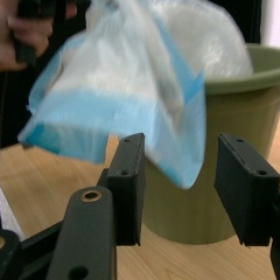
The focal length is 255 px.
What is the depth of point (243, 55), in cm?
22.9
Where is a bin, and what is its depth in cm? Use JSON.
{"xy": [257, 105], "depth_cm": 21.2}
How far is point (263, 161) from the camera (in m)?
0.080
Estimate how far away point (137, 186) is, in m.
0.074
